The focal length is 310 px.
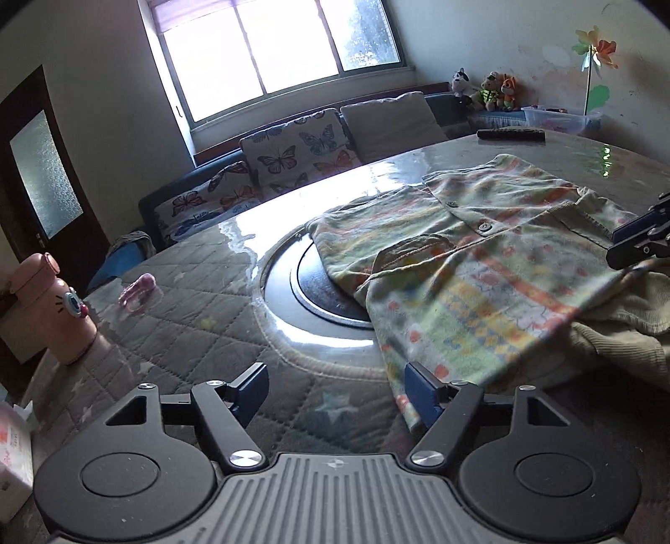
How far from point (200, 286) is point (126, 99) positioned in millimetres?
1894

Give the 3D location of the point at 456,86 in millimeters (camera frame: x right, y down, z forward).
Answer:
(878, -1530, 1799)

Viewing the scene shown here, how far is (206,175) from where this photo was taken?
5.294 ft

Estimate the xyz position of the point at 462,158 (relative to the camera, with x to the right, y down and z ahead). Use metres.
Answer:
(0.219, -0.238, 0.480)

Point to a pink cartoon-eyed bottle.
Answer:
(58, 309)

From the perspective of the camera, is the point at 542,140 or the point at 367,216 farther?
the point at 542,140

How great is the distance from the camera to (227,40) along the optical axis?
184.0 centimetres

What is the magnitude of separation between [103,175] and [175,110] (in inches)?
24.53

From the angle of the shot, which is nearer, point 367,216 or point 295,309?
point 295,309

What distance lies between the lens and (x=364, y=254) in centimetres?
30.2

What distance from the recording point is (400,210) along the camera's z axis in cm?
36.5

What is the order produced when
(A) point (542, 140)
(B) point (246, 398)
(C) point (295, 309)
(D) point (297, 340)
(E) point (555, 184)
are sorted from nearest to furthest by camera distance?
(B) point (246, 398) < (D) point (297, 340) < (C) point (295, 309) < (E) point (555, 184) < (A) point (542, 140)

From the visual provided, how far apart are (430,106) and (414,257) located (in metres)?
2.017

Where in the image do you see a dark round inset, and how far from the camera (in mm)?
(318,293), 274 mm

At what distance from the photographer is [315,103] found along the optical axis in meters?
2.227

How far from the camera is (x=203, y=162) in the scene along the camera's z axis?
1825 millimetres

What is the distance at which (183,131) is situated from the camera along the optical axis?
1.636 metres

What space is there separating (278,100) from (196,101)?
705mm

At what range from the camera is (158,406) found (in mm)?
76
